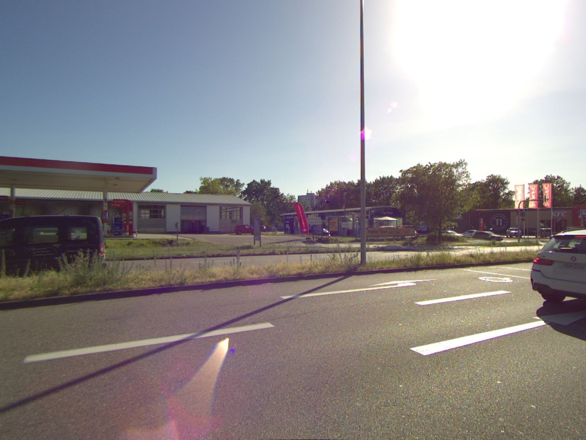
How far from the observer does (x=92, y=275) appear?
24.8 ft

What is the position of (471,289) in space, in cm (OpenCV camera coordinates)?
(406, 152, 801)

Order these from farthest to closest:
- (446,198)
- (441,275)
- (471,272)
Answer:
(446,198), (471,272), (441,275)

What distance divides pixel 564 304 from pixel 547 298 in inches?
18.5

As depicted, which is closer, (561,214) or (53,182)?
(53,182)

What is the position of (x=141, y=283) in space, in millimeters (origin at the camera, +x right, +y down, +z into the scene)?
(-3161, 1279, 7717)

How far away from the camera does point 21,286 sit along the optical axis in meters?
7.02

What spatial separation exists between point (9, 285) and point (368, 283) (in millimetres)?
7293

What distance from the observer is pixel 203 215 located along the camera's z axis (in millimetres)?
57856

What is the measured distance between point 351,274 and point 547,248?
4.89 metres

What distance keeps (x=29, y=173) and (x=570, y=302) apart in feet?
121

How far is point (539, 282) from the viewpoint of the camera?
617 centimetres

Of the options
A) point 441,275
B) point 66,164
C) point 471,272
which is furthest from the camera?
point 66,164

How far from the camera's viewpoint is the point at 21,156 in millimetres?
28001

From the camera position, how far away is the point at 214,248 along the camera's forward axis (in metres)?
22.2

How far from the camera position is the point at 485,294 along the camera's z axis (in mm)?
7345

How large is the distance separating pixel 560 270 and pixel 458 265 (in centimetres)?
655

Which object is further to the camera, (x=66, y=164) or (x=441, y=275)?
(x=66, y=164)

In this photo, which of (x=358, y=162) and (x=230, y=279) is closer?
(x=230, y=279)

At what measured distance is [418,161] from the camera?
127 feet

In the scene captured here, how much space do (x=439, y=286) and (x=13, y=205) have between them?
43.2 metres

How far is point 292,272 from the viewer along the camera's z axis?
9.58 meters

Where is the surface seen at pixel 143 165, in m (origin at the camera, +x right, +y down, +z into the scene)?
(-12.83, -4.46, 31.84)
